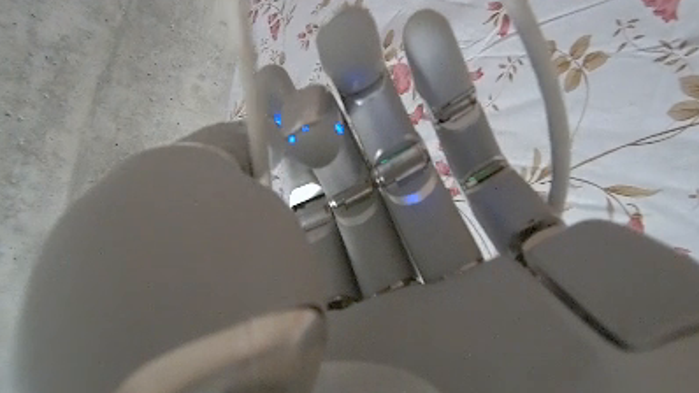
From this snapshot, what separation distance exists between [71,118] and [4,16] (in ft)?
0.553

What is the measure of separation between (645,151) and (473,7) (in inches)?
9.41

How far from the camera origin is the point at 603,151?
1.148 feet

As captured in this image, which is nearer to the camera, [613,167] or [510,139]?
[613,167]

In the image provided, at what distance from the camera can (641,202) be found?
0.325 meters

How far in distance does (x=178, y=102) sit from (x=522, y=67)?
0.700m

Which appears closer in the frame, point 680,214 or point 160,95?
point 680,214

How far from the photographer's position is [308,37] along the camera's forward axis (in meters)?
0.670

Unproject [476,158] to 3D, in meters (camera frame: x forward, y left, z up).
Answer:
(0.127, -0.041, 0.011)

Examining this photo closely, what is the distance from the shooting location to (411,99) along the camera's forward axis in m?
0.502

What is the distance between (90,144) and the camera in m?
0.736

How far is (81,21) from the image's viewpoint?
2.207 ft

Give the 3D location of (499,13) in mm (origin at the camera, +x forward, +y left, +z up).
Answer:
(438, -168, 190)

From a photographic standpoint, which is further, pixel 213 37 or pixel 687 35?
pixel 213 37

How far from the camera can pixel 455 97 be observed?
0.123 m

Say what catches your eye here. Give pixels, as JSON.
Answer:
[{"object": "cable", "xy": [548, 99]}]

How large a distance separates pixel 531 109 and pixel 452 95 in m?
0.318

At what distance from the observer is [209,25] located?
2.744ft
